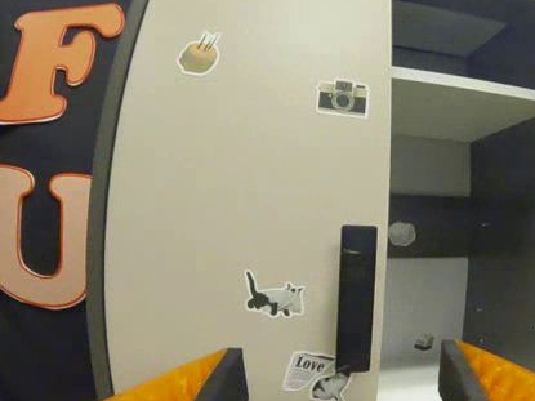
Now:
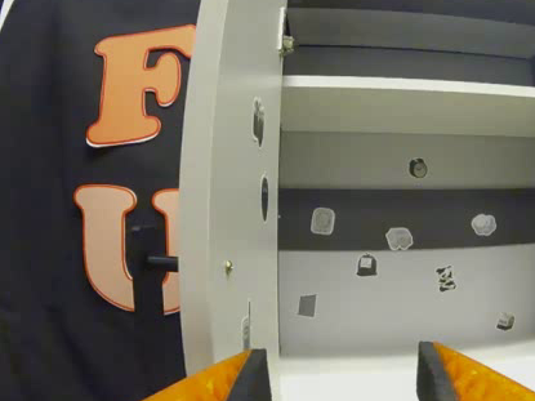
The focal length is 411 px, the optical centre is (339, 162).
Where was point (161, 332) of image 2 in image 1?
[57, 327]
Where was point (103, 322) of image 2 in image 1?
[0, 313]
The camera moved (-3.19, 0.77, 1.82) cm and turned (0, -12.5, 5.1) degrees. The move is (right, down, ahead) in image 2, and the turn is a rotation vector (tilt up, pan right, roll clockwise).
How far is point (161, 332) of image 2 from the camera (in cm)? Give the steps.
In image 1: (57, 327)
Lens distortion: too large to triangulate
Estimated depth ≈ 69.1 cm
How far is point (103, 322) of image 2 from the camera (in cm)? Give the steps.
In image 1: (0, 313)
Lens distortion: too large to triangulate
Estimated depth ≈ 67.7 cm
